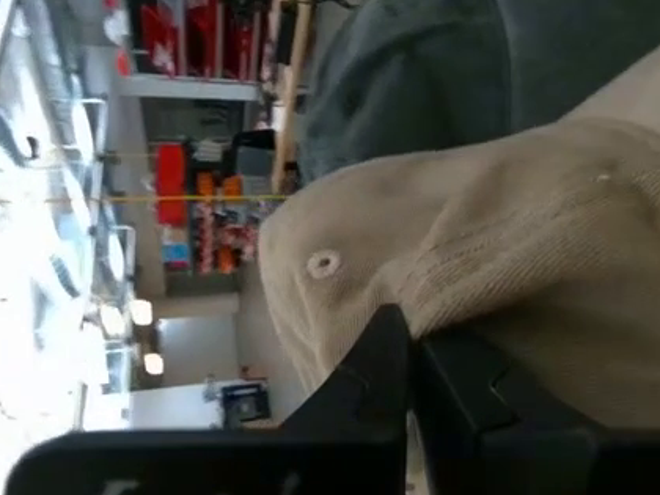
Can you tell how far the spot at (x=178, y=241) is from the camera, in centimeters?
309.8 centimeters

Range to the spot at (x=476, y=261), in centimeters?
9.8 centimeters

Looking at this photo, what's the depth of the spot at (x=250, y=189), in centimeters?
278.0 centimeters

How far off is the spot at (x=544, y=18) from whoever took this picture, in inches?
8.1 inches

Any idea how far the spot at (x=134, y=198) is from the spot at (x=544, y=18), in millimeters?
5350 millimeters

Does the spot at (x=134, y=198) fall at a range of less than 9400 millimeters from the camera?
yes

